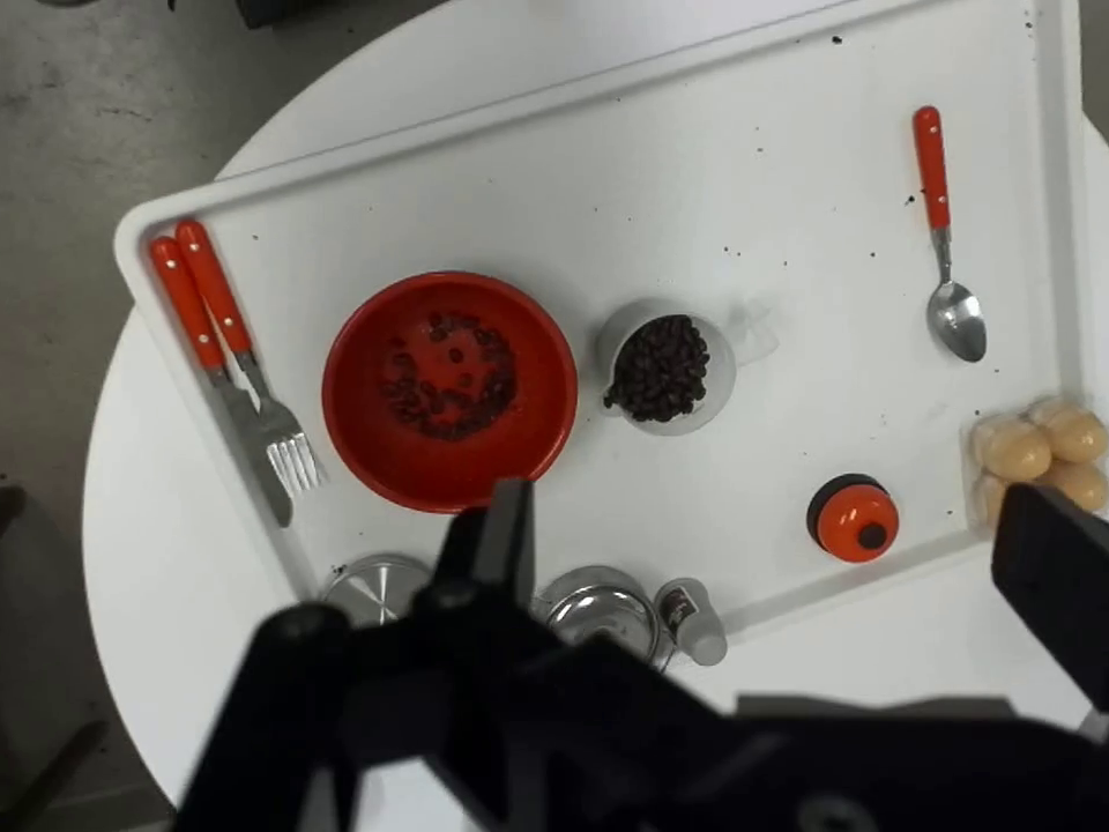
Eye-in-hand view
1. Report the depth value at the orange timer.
0.654 metres.
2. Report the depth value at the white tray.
0.548 metres.
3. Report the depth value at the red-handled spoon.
0.626 metres.
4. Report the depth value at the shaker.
0.638 metres.
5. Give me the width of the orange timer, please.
0.069 metres.
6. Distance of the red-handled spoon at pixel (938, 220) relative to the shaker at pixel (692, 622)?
0.350 metres.
